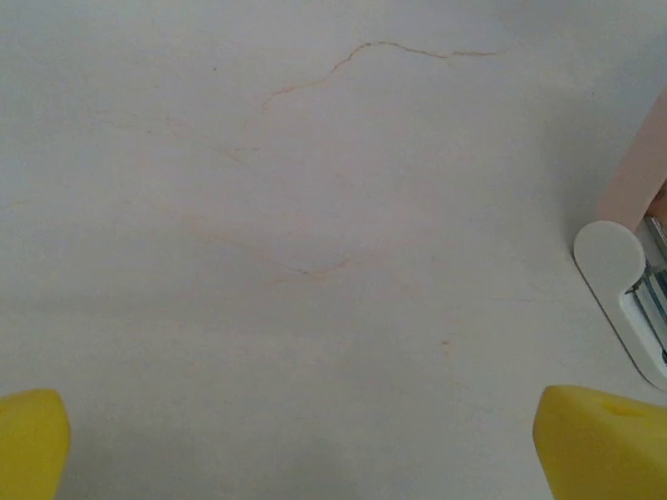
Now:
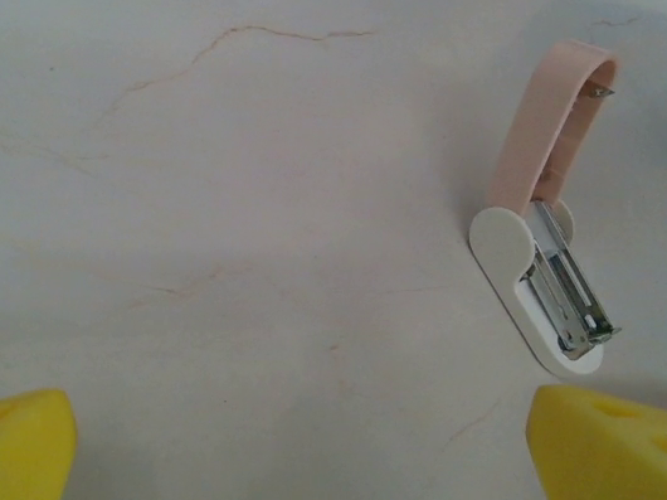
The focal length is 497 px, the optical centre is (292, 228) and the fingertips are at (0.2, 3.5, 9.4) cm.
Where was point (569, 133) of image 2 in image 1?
out of view
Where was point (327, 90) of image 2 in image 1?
[450, 104]
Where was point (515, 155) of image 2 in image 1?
[632, 172]
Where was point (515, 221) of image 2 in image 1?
[625, 235]
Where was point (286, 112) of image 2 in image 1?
[412, 123]
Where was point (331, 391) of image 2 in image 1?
[440, 384]
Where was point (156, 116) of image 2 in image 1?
[299, 118]
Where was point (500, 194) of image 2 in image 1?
[612, 209]
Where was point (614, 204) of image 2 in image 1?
out of view
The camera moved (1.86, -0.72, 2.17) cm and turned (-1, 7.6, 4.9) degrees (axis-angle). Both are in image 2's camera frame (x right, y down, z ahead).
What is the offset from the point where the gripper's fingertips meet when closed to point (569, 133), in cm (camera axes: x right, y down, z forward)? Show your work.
In image 1: out of view, so can't triangulate
Depth by eye ≈ 15.3 cm
Right of the camera = (x − centre x) × depth / focal length = (569 − 292) × 15.3 / 497 = 8.5 cm
Down from the camera = (y − centre y) × depth / focal length = (133 − 228) × 15.3 / 497 = -2.9 cm
Offset = (right, down, depth) − fingertips = (8.5, -2.9, 15.3) − (0.2, 3.5, 9.4) = (8.3, -6.4, 5.9) cm
Is that point where the fingertips would close? no
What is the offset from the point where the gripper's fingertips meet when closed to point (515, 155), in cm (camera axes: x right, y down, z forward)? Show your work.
In image 1: (632, 172)
Lens distortion: small, but the point shifts too little to triangulate reliably
Depth by eye ≈ 15.6 cm
Right of the camera = (x − centre x) × depth / focal length = (515 − 292) × 15.6 / 497 = 7.0 cm
Down from the camera = (y − centre y) × depth / focal length = (155 − 228) × 15.6 / 497 = -2.3 cm
Offset = (right, down, depth) − fingertips = (7.0, -2.3, 15.6) − (0.2, 3.5, 9.4) = (6.8, -5.8, 6.2) cm
Is that point where the fingertips would close? no
